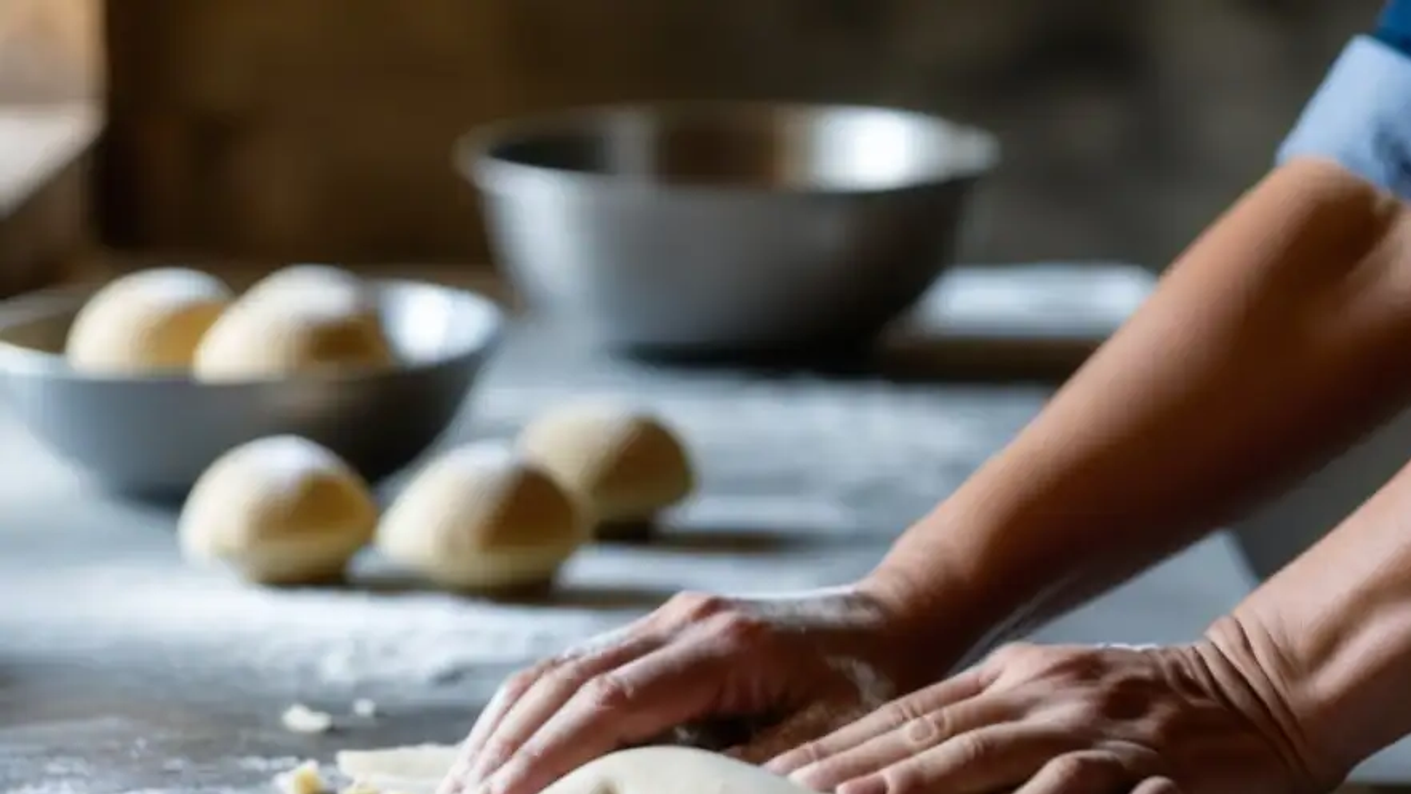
distance between the dough ball near (482, 522) and the large stainless steel bowl near (723, 216) - 0.41 m
the dough ball near (482, 522) measured width - 0.09 m
